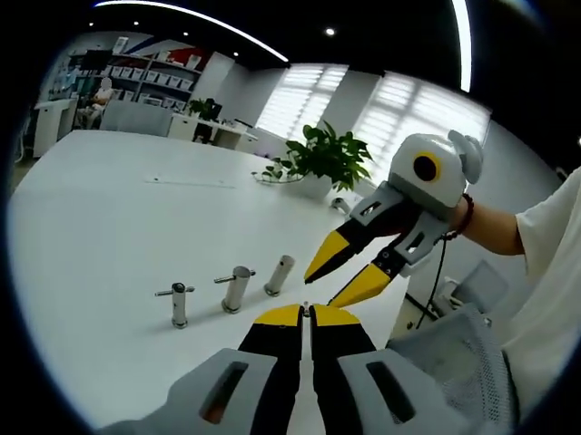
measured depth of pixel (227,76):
3783 mm
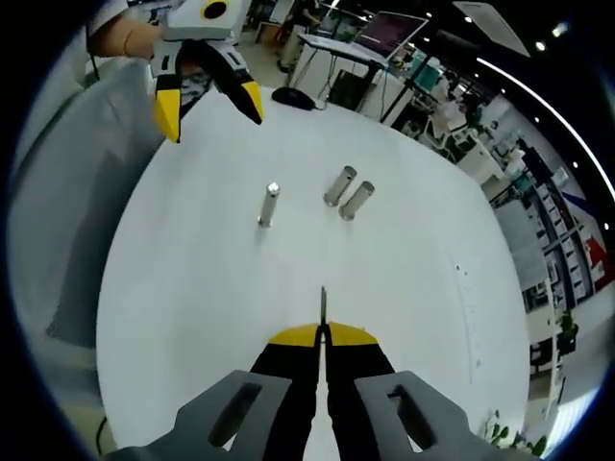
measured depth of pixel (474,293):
344 mm
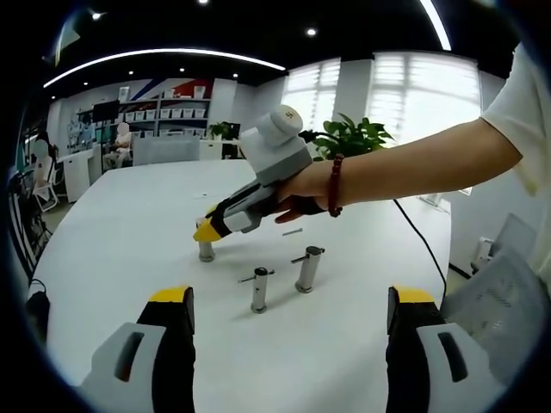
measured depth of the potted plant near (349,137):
778 mm
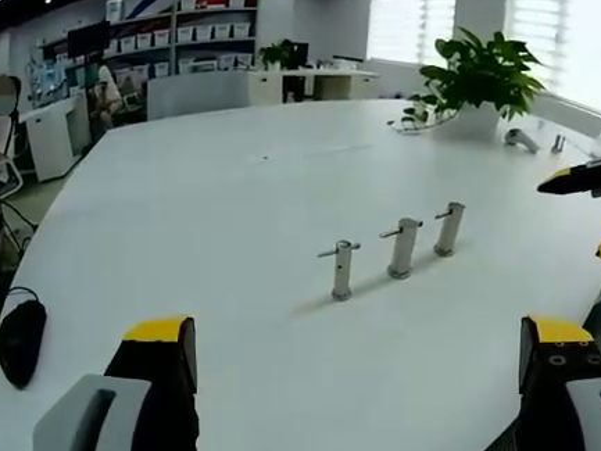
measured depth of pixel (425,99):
766 mm
